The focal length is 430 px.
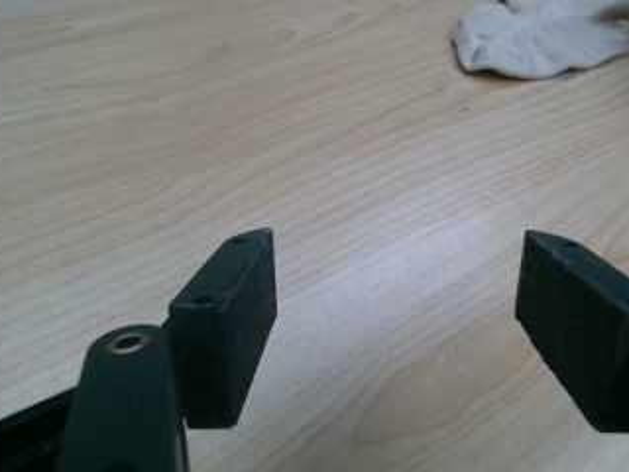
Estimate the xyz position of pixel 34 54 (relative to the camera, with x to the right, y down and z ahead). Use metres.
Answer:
(-0.154, -0.101, 0.251)

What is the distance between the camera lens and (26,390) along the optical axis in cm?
14.1

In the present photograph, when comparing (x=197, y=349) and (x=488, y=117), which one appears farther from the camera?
(x=488, y=117)

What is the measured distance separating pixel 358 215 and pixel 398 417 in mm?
84

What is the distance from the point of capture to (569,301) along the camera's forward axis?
7.7 centimetres

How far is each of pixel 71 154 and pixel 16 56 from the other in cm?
9.2

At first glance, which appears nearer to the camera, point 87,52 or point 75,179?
point 75,179

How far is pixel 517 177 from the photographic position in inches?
7.78

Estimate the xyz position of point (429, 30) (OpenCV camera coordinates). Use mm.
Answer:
(77, -138, 279)

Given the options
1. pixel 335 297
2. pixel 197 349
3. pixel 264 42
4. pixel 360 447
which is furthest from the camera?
pixel 264 42

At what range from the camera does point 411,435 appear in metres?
0.131

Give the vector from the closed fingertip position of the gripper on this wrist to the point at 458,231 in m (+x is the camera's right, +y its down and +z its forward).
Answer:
(0.041, -0.010, 0.066)

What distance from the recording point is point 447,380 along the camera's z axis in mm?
140

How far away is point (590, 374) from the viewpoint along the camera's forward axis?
71 mm

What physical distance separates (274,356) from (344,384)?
2.6 centimetres

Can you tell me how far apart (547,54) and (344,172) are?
0.540 feet

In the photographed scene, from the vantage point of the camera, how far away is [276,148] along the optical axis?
0.207 m

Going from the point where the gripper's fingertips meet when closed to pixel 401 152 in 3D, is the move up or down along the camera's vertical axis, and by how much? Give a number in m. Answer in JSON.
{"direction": "up", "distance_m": 0.049}

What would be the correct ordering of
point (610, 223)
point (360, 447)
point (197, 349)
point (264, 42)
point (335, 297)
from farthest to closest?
point (264, 42) > point (610, 223) > point (335, 297) > point (360, 447) > point (197, 349)

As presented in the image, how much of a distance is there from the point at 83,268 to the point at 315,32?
19.7 centimetres

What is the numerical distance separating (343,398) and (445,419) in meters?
0.034

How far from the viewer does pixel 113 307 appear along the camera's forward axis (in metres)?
0.158

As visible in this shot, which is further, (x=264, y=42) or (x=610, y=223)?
(x=264, y=42)

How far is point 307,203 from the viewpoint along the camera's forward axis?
0.613ft

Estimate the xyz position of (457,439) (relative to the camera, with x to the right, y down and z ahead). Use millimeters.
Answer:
(45, 64, 129)

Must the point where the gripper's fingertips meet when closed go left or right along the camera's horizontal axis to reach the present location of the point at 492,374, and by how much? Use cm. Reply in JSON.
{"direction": "right", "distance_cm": 4.1}

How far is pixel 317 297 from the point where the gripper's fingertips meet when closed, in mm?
54
